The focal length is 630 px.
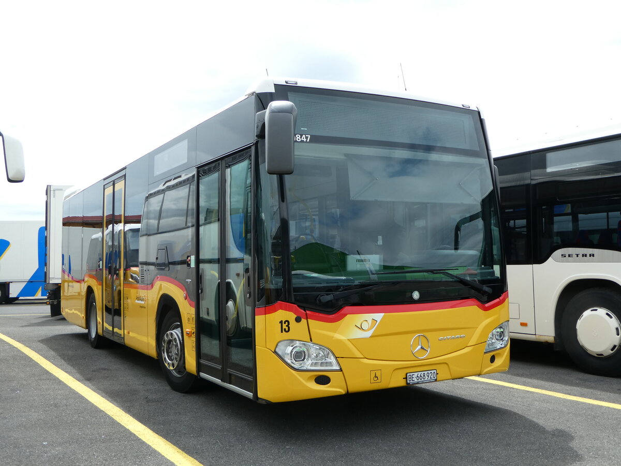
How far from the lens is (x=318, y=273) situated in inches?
197

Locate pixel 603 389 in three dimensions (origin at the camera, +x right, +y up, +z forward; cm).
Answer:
(326, -174, 705)

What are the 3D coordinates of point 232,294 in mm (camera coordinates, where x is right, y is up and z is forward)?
(-694, -547, 5648)

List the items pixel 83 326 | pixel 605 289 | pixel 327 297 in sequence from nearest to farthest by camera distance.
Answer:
pixel 327 297 < pixel 605 289 < pixel 83 326

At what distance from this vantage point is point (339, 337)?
497 centimetres

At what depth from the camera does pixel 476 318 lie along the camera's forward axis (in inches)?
221

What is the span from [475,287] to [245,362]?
6.97 feet

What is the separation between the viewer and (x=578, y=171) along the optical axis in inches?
317

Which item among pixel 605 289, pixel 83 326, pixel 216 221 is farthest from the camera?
pixel 83 326

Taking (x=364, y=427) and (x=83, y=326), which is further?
(x=83, y=326)

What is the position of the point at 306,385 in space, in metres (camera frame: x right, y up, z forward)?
(-0.03, -1.18, 4.89)

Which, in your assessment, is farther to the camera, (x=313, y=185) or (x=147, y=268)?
(x=147, y=268)

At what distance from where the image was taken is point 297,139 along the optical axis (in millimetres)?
5199

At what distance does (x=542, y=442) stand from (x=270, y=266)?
2.52 metres

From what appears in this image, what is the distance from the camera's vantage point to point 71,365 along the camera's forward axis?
925 centimetres

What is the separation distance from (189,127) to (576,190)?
4.88 m

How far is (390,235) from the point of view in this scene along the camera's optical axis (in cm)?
530

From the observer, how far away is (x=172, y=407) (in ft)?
21.0

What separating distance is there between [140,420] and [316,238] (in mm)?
2505

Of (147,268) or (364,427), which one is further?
(147,268)

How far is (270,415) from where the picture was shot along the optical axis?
596 centimetres

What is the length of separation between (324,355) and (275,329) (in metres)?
0.44

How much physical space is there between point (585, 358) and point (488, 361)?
294 centimetres
